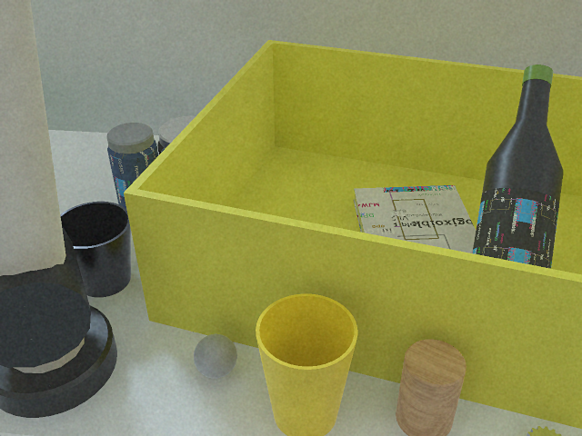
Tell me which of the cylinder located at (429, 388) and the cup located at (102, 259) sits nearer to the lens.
The cylinder.
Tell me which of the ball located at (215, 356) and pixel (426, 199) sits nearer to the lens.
The ball located at (215, 356).
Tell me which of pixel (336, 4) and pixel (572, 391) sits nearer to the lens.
Pixel (572, 391).
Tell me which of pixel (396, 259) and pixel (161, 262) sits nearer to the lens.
Pixel (396, 259).
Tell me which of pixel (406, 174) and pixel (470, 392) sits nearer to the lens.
Pixel (470, 392).
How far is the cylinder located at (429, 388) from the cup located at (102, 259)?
36.5 cm.
